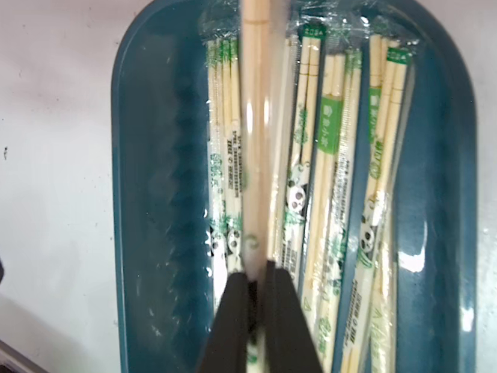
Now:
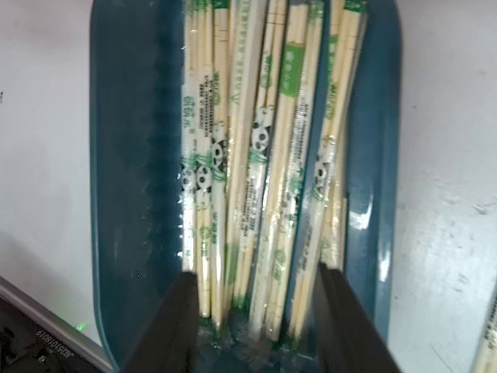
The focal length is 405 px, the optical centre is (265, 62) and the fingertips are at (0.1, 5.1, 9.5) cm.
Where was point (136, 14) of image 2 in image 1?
[156, 71]
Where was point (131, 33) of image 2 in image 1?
[152, 91]
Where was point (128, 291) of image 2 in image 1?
[157, 370]
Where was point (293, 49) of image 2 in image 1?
[330, 102]
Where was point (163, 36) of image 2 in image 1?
[185, 90]
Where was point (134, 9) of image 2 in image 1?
[155, 66]
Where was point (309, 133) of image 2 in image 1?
[351, 192]
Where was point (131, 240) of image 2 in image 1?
[159, 313]
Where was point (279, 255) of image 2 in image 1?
[323, 324]
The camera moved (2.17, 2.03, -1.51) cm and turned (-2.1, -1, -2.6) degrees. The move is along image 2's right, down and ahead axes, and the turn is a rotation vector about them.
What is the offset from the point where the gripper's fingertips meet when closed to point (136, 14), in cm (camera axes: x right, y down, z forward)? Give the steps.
Match in image 1: (156, 71)
Lens distortion: small, but non-square pixels can throw off triangulation
Depth by eye ≈ 24.4 cm
Right of the camera ≈ -7.8 cm
Down from the camera ≈ -2.7 cm
From the fingertips = (right, down, depth) - fingertips = (-7.8, -2.7, 24.4) - (0.1, 5.1, 9.5) = (-7.9, -7.8, 14.9) cm
Would closing now pinch that exact spot? no
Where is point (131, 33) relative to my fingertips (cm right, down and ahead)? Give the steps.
Match in image 1: (152, 91)
Lens distortion: small, but non-square pixels can throw off triangulation
Depth by eye ≈ 24.5 cm
Right of the camera ≈ -8.1 cm
Down from the camera ≈ -1.6 cm
From the fingertips = (right, down, depth) - fingertips = (-8.1, -1.6, 24.5) - (0.1, 5.1, 9.5) = (-8.2, -6.7, 15.0) cm
Would closing now pinch that exact spot? no
